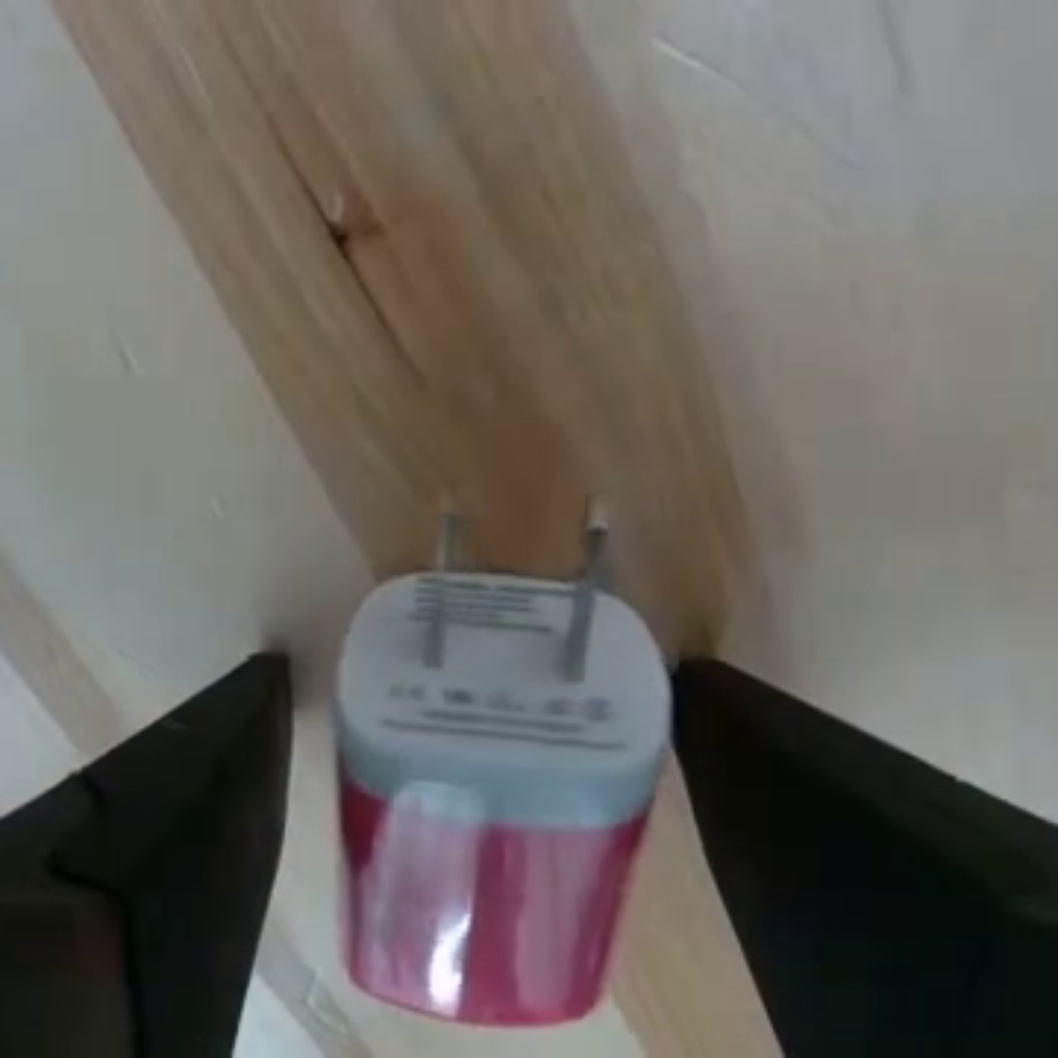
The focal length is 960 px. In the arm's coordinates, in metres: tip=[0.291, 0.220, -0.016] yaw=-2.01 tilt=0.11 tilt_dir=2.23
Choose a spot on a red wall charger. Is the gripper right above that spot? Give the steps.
Red wall charger: pixel (504, 809)
Where the gripper would land: (487, 693)
Error right in the picture ≈ 0.000 m
Error up in the picture ≈ 0.008 m, ignoring height (the point only appears below the landing spot because of the viewpoint)
Picture right, in the arm's axes = (cos(yaw), sin(yaw)) = (cos(-2.01), sin(-2.01)) = (-0.425, -0.905)
Picture up, in the arm's axes = (-sin(yaw), cos(yaw)) = (0.905, -0.425)
Move = error right · picture right + error up · picture up = 0.000 · (-0.425, -0.905) + 0.008 · (0.905, -0.425) = (0.007, -0.003) m
Goal = tip + move = (0.291, 0.220) + (0.007, -0.003) = (0.298, 0.217) m
Length of the move = √(0.007² + (-0.003)²) = 0.008 m
Lined up (within 0.02 m)? 0.008 < 0.02, so yes
